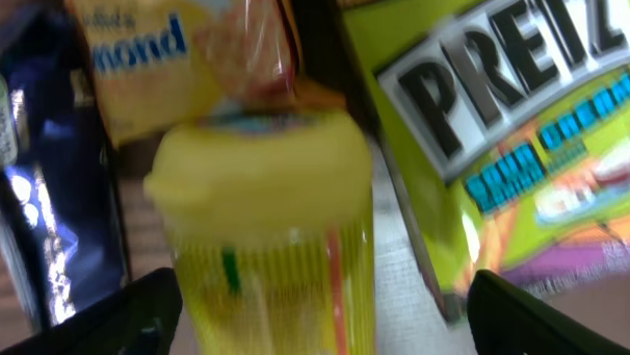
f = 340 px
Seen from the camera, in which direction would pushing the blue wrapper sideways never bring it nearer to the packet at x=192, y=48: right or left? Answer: Left.
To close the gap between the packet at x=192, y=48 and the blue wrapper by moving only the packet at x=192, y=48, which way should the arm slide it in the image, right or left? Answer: Left.
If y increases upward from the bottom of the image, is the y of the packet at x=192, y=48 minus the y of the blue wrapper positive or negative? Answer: Positive.
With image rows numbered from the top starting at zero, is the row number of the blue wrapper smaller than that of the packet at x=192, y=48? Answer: No.
